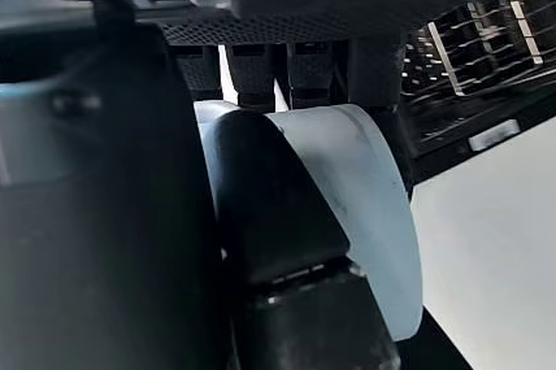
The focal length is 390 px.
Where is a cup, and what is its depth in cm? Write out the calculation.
Pixel: (369, 188)
Edge pixels: (316, 108), (421, 295)
Apparent size = sqrt((421 - 316)^2 + (295 - 108)^2) = 214 px
True size ≈ 5.5 cm
Depth = focal length * true size / apparent size = 390 * 5.5 / 214 = 10.0 cm
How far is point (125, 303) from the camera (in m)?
0.049
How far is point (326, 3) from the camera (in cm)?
5.8
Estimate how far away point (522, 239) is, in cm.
40.4
